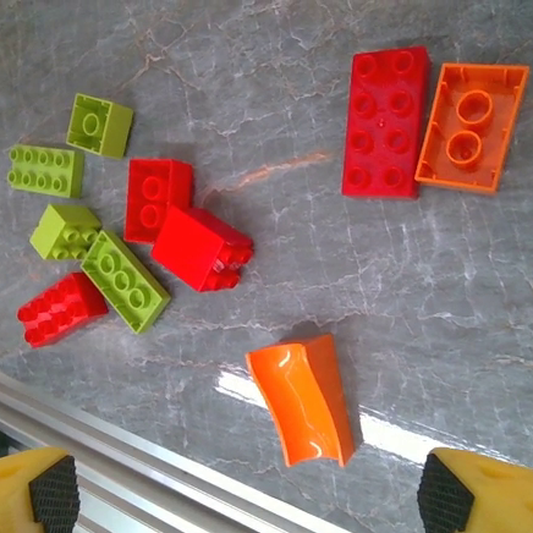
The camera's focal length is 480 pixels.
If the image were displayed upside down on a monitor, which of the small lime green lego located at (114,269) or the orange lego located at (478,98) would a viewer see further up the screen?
the small lime green lego
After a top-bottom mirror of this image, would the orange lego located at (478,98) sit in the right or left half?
right
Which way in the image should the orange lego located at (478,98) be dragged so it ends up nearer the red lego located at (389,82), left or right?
left
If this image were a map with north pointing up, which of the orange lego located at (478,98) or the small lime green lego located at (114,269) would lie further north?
the orange lego
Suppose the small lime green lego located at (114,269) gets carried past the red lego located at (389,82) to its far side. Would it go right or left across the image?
right
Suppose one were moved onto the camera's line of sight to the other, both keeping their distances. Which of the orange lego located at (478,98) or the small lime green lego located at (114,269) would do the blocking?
the orange lego
